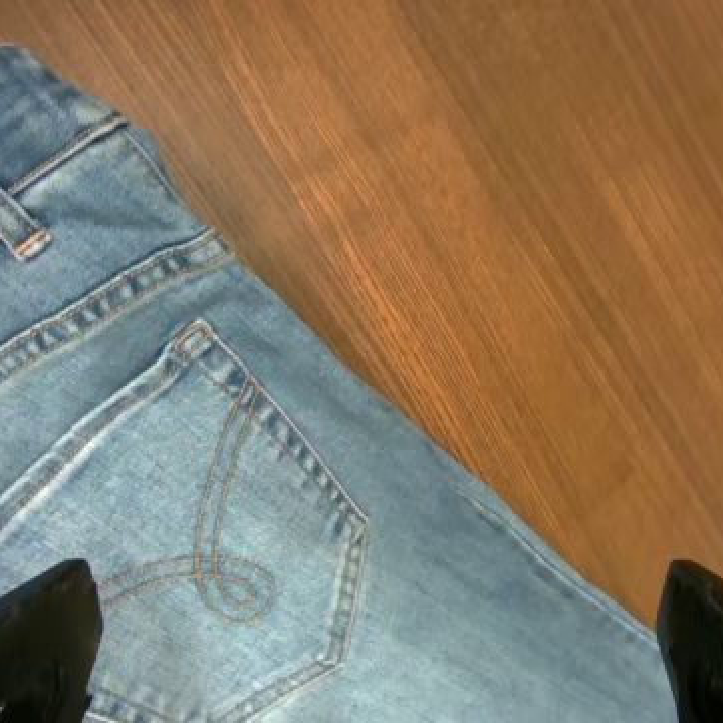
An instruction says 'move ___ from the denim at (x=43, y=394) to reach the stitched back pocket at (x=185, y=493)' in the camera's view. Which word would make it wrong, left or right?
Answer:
Left
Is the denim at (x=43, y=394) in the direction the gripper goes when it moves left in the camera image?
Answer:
Yes
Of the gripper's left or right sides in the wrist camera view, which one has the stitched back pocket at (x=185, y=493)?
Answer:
Left
